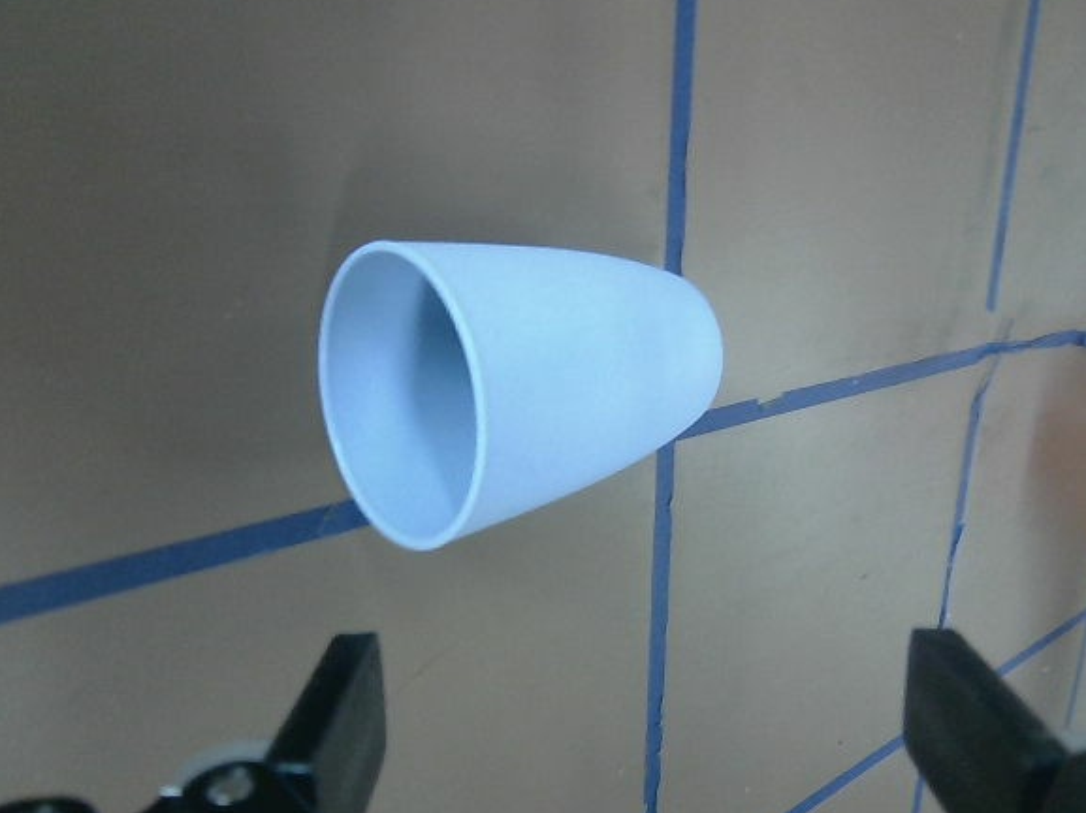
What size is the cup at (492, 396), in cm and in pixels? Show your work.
Physical size ≈ 12.4 cm
Edges: (321, 392), (709, 403)
Size in the image = √((709 - 321)² + (403 - 392)²) = 388 px
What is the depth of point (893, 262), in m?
0.42
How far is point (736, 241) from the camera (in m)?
0.35
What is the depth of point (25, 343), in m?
0.21
